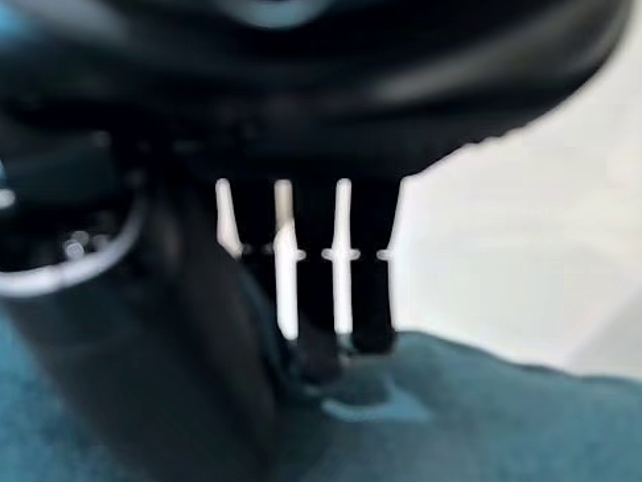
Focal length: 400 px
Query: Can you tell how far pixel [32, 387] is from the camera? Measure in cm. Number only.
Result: 8.4
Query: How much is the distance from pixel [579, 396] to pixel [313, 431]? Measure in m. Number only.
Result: 0.080
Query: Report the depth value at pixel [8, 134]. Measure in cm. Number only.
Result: 5.7
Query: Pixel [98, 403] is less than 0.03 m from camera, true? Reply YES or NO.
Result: NO
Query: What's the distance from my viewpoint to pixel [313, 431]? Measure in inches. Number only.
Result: 3.9
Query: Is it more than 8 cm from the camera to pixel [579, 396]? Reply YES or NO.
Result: YES
